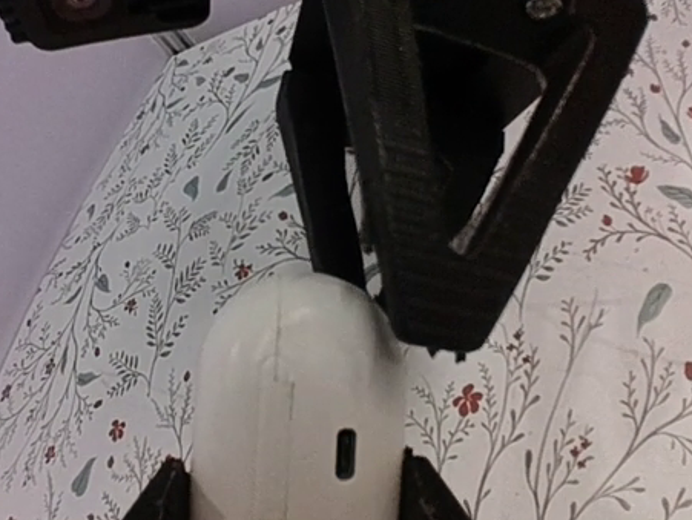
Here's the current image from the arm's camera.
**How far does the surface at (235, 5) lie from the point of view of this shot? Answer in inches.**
It's about 25.0 inches away.

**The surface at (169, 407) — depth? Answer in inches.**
The surface at (169, 407) sits about 12.4 inches away.

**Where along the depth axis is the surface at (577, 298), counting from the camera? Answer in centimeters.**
Approximately 22.9 centimeters.

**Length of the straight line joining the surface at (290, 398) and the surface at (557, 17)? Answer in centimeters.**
Just about 8.2 centimeters.

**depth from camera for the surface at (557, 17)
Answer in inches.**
It's roughly 3.3 inches from the lens.

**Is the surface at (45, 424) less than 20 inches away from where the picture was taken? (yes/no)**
Yes.

